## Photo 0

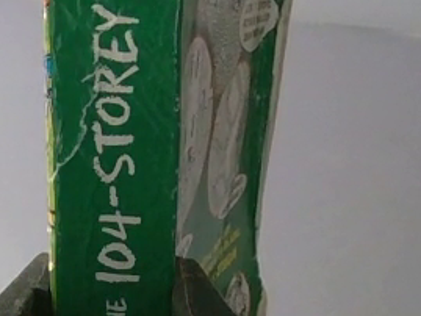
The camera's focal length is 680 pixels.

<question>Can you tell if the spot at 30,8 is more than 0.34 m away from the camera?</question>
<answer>Yes</answer>
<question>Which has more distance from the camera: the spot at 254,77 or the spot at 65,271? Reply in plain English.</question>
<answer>The spot at 254,77 is further away.</answer>
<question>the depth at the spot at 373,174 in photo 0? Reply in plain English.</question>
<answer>Roughly 0.776 m from the viewpoint.</answer>
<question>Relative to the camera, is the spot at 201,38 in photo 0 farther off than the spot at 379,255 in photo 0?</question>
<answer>No</answer>
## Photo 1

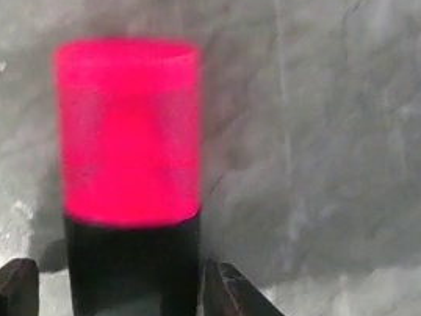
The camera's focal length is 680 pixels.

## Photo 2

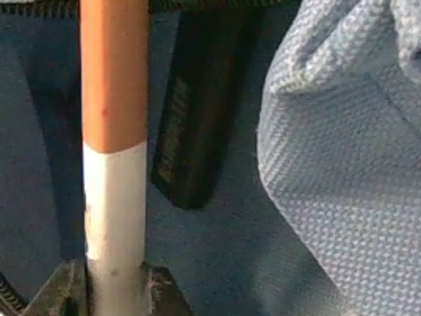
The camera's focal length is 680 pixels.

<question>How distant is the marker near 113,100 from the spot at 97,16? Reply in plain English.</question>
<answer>0.015 m</answer>
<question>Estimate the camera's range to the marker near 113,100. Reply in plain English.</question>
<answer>That's 0.118 m.</answer>
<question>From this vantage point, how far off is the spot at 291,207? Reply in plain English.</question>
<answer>Its depth is about 0.102 m.</answer>
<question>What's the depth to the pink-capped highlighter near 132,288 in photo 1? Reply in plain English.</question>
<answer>Close to 0.134 m.</answer>
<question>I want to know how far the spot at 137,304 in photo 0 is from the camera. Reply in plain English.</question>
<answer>The spot at 137,304 in photo 0 sits about 0.117 m away.</answer>
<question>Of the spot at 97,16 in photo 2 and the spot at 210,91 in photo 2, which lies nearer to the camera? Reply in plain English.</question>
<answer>Pretty sure it's the spot at 97,16 in photo 2.</answer>
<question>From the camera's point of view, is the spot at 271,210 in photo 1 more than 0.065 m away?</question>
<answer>Yes</answer>
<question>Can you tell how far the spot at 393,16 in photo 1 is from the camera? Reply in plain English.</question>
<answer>Looks like 0.128 m.</answer>
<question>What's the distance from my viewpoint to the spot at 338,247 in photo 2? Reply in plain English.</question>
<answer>0.104 m from the camera.</answer>
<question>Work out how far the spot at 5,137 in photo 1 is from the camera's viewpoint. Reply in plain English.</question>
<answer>The spot at 5,137 in photo 1 sits about 0.138 m away.</answer>
